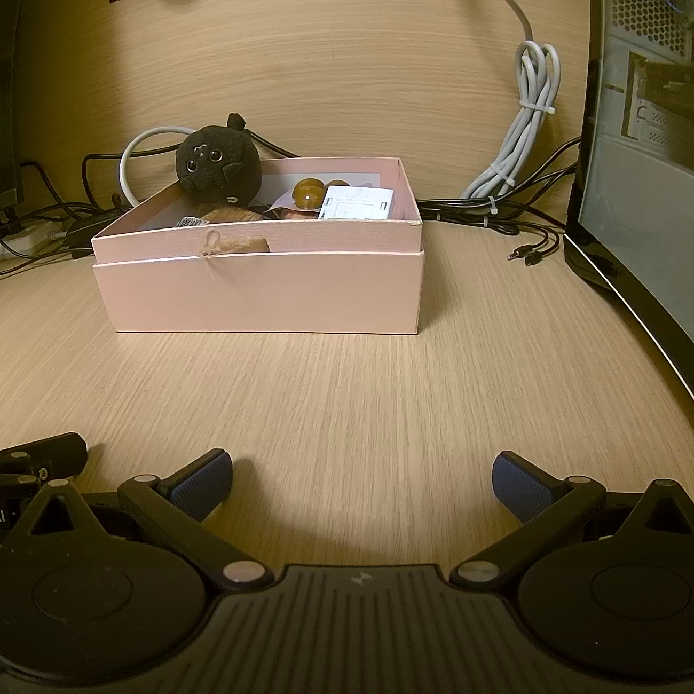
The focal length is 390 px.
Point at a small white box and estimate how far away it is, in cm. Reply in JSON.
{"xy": [356, 204], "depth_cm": 31.9}
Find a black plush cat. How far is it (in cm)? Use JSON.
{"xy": [219, 160], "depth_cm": 31.2}
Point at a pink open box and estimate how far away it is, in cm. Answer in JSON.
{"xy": [266, 294], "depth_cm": 22.5}
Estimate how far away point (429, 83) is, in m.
0.33
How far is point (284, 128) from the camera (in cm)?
37.6
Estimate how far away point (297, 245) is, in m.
0.21
